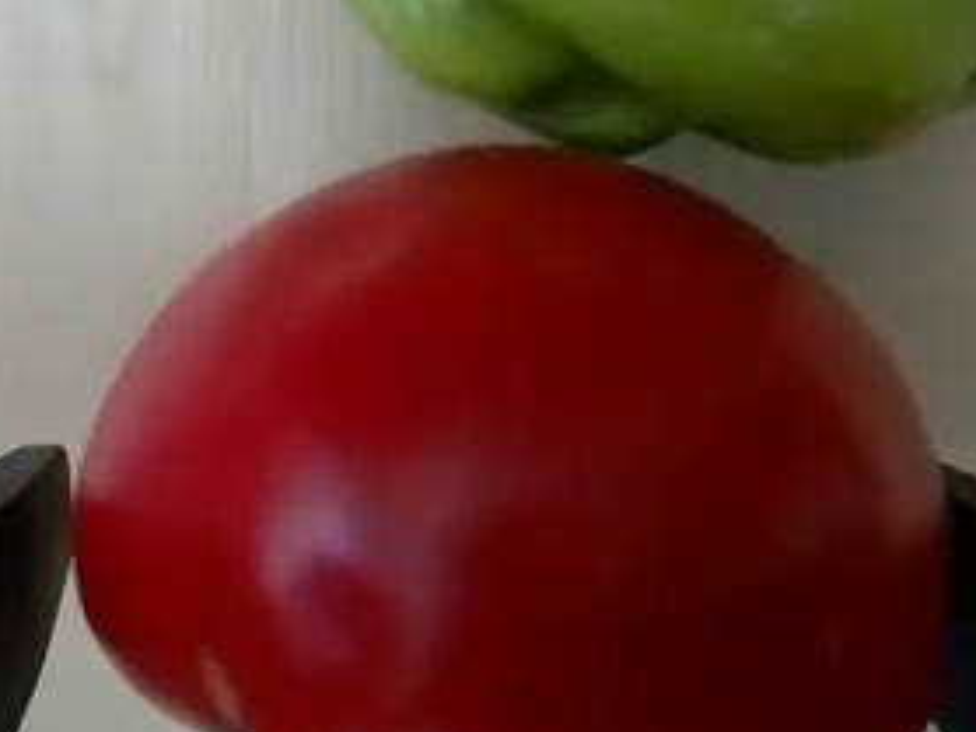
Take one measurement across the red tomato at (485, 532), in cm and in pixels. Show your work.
Physical size: about 6.6 cm
Edges: (75, 532), (946, 532)
Size in pixels = 946 - 75 = 871 px
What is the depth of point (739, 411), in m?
0.076
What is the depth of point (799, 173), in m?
0.128
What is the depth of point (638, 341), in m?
0.077
